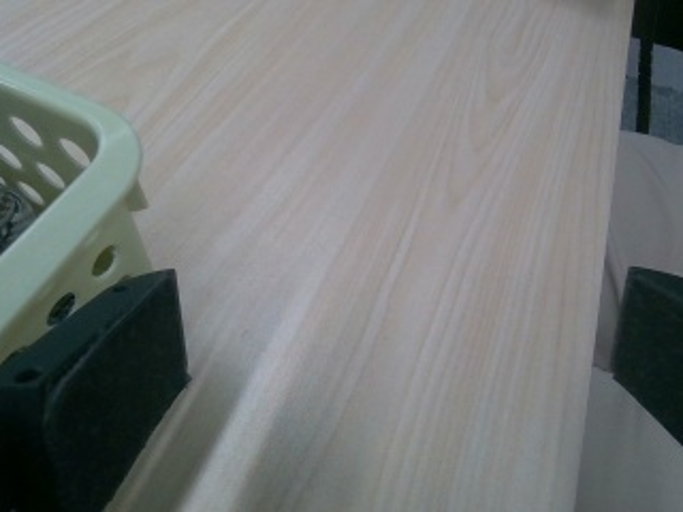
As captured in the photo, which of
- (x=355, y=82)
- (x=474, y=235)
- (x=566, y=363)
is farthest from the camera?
(x=355, y=82)

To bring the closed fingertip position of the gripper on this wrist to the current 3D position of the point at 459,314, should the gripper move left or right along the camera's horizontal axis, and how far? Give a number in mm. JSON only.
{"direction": "right", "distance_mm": 35}

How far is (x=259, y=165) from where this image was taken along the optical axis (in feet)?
0.709

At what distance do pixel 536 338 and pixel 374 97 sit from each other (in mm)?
150

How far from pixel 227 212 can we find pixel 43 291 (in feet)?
0.384

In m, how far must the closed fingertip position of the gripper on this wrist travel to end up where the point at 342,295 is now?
0.072

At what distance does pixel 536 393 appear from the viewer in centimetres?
17.0

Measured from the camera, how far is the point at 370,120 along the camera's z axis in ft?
0.788

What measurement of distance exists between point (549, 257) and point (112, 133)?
0.178 metres

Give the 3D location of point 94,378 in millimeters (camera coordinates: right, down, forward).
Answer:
(-35, 17, 66)

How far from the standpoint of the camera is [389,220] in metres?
0.206

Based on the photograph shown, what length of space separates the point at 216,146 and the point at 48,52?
4.38 inches

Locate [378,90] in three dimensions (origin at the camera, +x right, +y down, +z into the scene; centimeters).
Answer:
(2.1, -9.1, 25.5)

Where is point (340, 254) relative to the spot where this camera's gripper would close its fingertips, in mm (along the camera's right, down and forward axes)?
(-13, -8, 80)

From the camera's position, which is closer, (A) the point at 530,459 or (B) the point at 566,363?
(A) the point at 530,459

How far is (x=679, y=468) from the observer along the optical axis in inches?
9.18

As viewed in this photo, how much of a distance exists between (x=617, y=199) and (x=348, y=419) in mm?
258

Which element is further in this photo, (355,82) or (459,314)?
(355,82)

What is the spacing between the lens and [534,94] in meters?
0.268

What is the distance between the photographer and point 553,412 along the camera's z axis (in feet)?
0.547

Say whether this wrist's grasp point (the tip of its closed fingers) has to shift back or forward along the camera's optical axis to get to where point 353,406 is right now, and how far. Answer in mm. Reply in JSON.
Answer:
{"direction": "forward", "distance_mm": 48}

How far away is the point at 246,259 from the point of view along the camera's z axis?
7.41 inches

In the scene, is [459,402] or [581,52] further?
[581,52]

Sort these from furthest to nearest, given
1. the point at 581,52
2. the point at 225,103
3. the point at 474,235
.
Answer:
the point at 581,52
the point at 225,103
the point at 474,235

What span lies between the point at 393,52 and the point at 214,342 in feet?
0.664

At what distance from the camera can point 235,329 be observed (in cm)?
17.1

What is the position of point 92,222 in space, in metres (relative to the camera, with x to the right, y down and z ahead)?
(-0.049, -0.007, 0.092)
